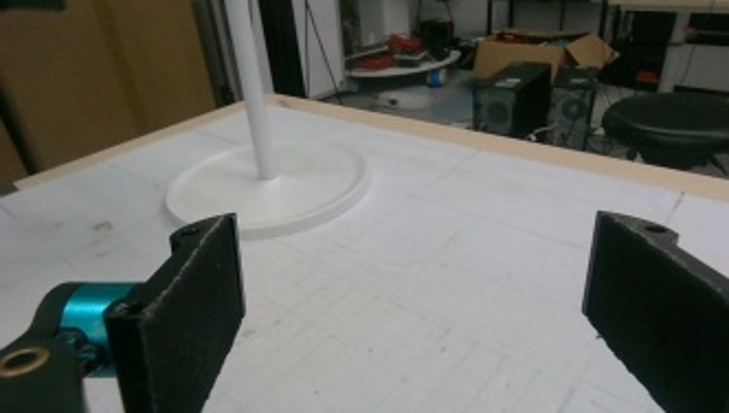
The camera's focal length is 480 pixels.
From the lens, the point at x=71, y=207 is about 19.8 inches away.
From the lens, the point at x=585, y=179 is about 18.0 inches away.
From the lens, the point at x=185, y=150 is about 24.3 inches away.
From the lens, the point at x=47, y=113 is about 63.1 inches away.
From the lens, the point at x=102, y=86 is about 68.5 inches away.
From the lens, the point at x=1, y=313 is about 13.9 inches away.
